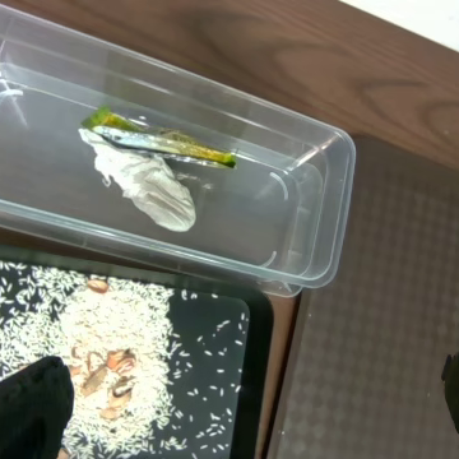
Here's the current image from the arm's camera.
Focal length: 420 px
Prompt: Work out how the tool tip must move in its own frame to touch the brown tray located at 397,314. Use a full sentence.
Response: Move the gripper 15.2 cm right, 20.1 cm down and 28.5 cm forward.

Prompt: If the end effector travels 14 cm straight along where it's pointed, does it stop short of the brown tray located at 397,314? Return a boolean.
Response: True

